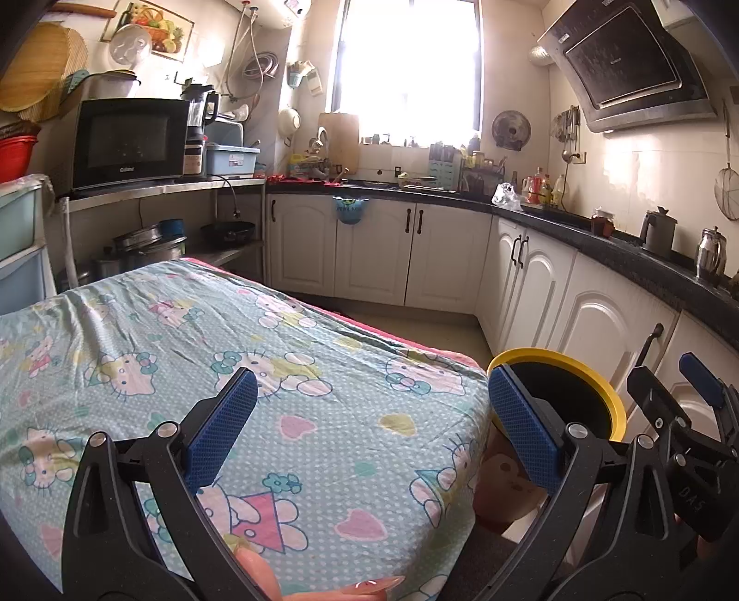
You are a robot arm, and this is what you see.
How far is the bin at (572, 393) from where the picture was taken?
About 425 millimeters.
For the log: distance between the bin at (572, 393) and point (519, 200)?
About 1218 millimeters.
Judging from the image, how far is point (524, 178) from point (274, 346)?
About 1989 millimeters.
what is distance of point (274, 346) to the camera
About 349 millimeters.
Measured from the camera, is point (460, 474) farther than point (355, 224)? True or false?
False.
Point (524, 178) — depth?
About 1661 millimeters.
